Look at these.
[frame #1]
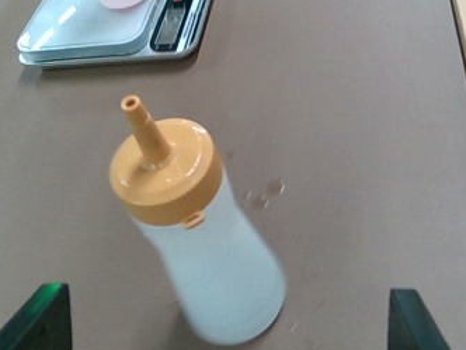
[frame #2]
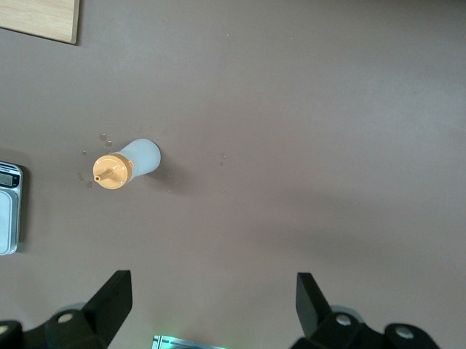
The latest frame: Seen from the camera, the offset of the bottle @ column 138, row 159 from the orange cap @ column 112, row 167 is 2 centimeters to the right, 1 centimeter up and 5 centimeters forward.
